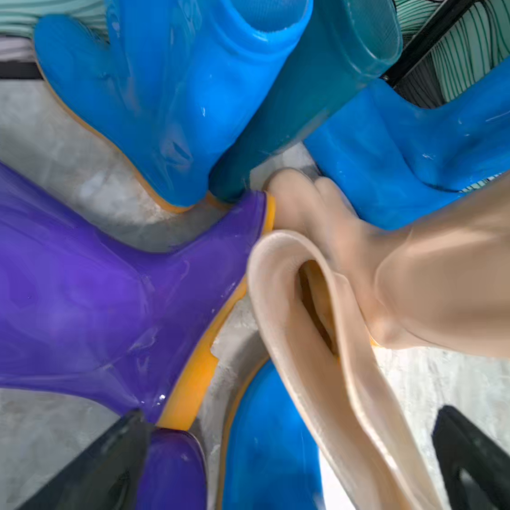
<question>What's the sideways correction so the jaws line up with the beige boot at (471, 281)? Use inches.</question>
<answer>6.3 to the right</answer>
<question>What's the sideways correction so the jaws line up with the orange-soled blue boot at (168, 88)? Use inches.</question>
<answer>3.4 to the left</answer>
<question>What's the sideways correction so the jaws line up with the purple rain boot at (4, 296)? Use inches.</question>
<answer>9.1 to the left</answer>
<question>How far vertically does the orange-soled blue boot at (168, 88) sit from the gripper's forward line, in the gripper's own frame? Use inches.</question>
<answer>3.2 up</answer>
<question>What distance is the beige boot at (471, 281) from the camera at? Use inches.</question>
<answer>10.7</answer>
